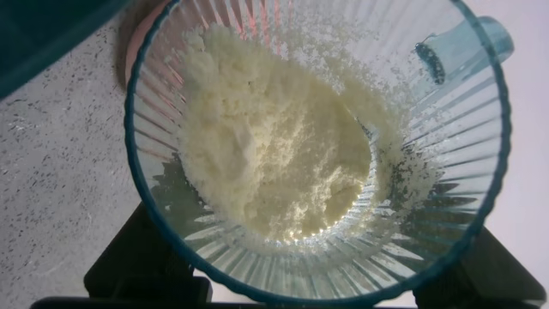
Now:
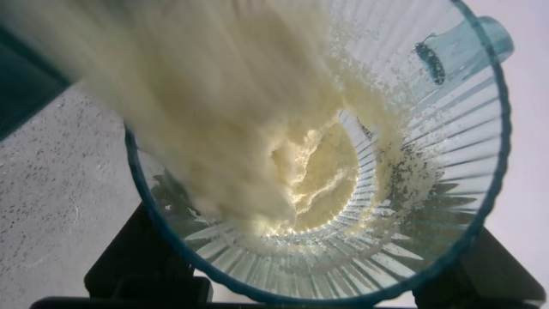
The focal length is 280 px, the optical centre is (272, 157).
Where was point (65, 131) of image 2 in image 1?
[73, 136]
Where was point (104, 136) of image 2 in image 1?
[115, 141]
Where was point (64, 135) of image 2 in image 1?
[72, 140]
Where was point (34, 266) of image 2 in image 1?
[47, 275]
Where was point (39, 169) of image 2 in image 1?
[47, 176]
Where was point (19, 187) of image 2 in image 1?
[25, 195]
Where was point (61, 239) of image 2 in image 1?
[74, 247]
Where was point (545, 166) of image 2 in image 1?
out of view
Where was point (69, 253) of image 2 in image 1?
[84, 260]
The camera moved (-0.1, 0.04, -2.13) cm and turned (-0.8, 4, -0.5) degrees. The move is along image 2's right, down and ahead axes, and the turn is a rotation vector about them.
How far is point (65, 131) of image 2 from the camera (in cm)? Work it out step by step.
In image 1: (73, 136)
Lens distortion: small
Without the rotation = (73, 136) rotated by (0.8, -4, 0.5) degrees = (42, 129)
Shift in x = 42 - 65 = -23 px
Pixels from centre = 42 - 272 = -230 px
Depth = (focal length × move right - pixels from centre × move ahead) / shift = (280 × (-0.1) - (-230) × (-2.13)) / (-23) = (-28 - 489.9) / (-23) = -517.9 / (-23) = 22.5 cm
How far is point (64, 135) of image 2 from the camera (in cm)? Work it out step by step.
In image 1: (72, 140)
Lens distortion: small
Without the rotation = (72, 140) rotated by (0.8, -4, 0.5) degrees = (41, 133)
Shift in x = 41 - 64 = -23 px
Pixels from centre = 41 - 272 = -231 px
Depth = (focal length × move right - pixels from centre × move ahead) / shift = (280 × (-0.1) - (-231) × (-2.13)) / (-23) = (-28 - 492.03) / (-23) = -520.03 / (-23) = 22.6 cm
